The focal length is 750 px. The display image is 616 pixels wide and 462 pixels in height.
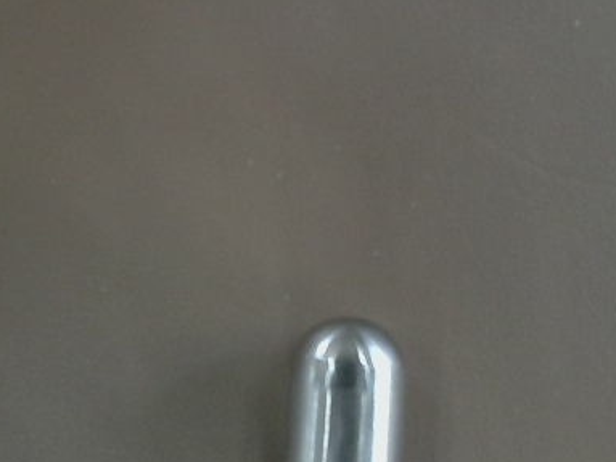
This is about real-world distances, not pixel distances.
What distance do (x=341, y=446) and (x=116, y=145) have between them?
0.09m

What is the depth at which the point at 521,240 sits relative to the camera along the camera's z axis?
16.8cm

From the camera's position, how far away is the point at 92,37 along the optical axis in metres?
0.17

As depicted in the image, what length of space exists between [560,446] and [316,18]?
112mm

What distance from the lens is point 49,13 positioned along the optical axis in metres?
0.17

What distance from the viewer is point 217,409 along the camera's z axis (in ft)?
0.57

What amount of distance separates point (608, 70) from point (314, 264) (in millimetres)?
79

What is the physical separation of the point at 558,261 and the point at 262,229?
6.7cm

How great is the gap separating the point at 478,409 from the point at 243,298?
0.06 meters

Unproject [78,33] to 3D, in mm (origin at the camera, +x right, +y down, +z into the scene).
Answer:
(-53, -46, 174)

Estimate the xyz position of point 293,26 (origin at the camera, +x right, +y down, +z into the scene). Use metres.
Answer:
(-0.003, -0.046, 0.171)

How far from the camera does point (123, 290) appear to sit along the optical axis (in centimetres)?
17.4

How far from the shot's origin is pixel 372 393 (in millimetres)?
162

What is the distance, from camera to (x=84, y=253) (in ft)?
0.57

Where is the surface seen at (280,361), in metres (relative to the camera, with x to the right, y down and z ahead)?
(-0.006, 0.030, 0.172)

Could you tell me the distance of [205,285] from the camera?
17.3cm

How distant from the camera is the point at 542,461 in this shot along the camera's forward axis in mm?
168
